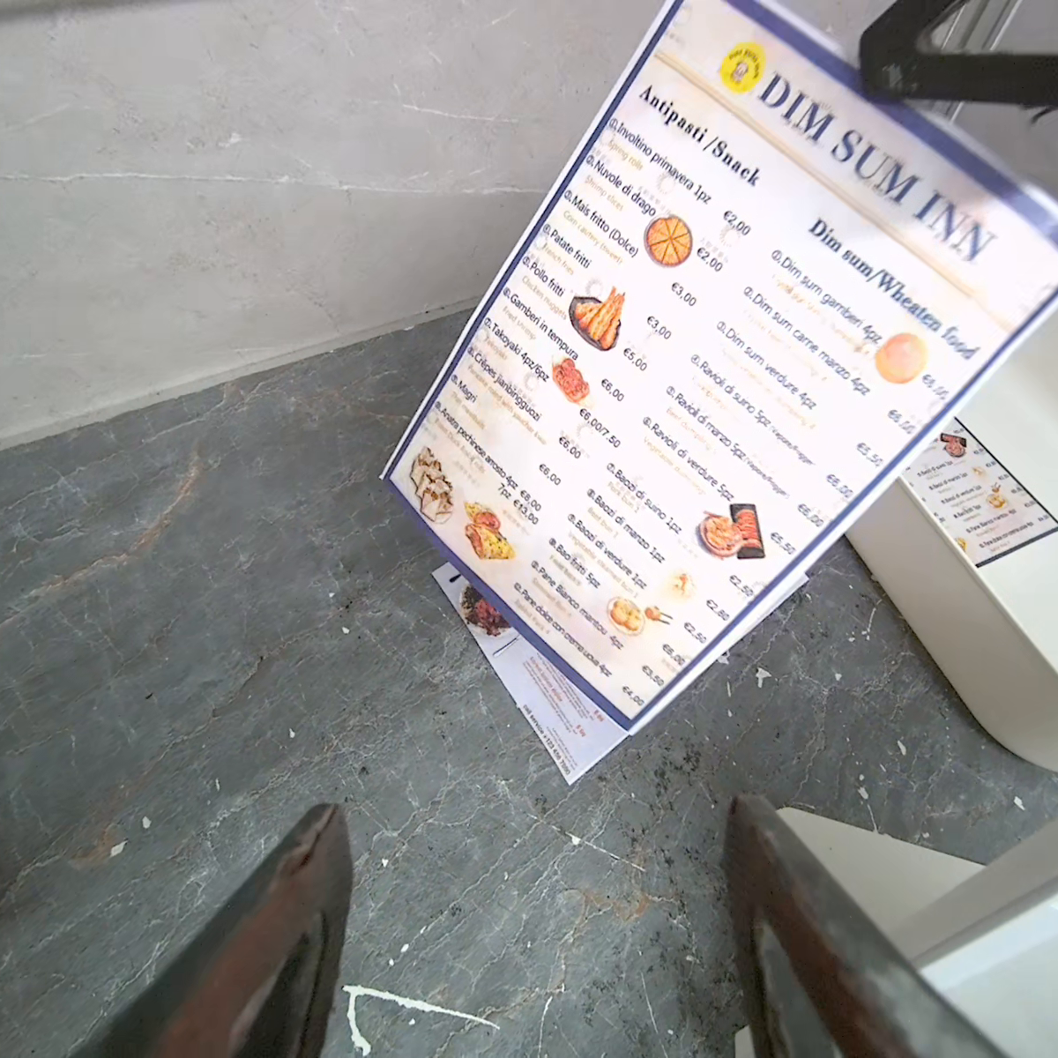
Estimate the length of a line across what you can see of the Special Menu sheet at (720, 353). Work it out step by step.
Real size: about 16.6 cm
Edge pixels: (550, 192), (872, 498)
Size in pixels = sqrt((872 - 550)^2 + (498 - 192)^2) = 444 px
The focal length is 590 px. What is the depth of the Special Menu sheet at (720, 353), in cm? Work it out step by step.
Distance from the camera = focal length * real size / size in pixels = 590 * 16.6 / 444 = 22.1 cm
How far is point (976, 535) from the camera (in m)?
0.41
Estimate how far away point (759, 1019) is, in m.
0.08
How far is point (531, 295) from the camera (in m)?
0.26
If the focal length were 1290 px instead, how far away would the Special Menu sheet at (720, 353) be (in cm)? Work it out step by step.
Distance from the camera = focal length * real size / size in pixels = 1290 * 16.6 / 444 = 48.2 cm
